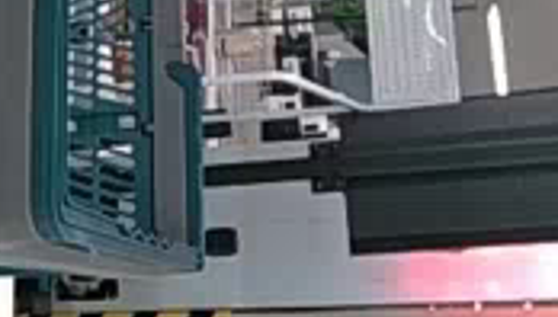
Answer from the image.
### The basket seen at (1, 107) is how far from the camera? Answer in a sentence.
Its depth is about 0.28 m.

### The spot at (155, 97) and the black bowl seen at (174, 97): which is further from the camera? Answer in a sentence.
I can't find the black bowl in this picture.

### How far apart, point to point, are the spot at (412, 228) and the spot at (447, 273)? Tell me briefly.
Around 0.70 m, point to point.

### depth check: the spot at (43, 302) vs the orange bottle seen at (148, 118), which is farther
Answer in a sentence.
I can't see the orange bottle here.

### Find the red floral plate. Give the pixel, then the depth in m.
I don't see a red floral plate.

